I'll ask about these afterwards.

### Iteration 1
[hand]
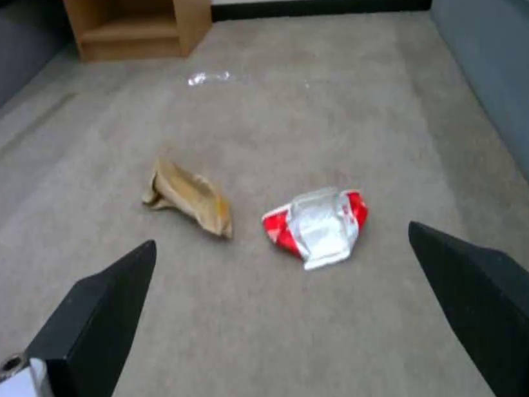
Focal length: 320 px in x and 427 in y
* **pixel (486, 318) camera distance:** 8.9 centimetres.
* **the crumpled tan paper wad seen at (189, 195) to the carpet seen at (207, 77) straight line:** 49.2 centimetres.

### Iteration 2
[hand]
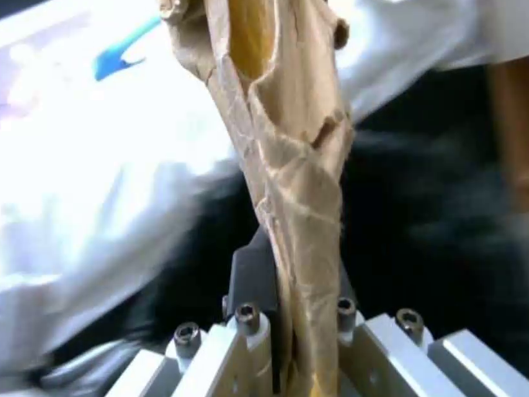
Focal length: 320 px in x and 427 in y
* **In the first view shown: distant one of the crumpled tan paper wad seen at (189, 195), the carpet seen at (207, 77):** The carpet.
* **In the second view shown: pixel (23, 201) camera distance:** 45.4 centimetres.
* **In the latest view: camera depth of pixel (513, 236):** 68.8 centimetres.
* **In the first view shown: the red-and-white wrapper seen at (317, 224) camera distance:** 46.1 centimetres.
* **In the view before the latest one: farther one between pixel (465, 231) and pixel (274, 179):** Pixel (274, 179).
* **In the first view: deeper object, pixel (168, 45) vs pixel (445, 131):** Pixel (168, 45).
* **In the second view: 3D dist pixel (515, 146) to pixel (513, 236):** 16.5 centimetres.
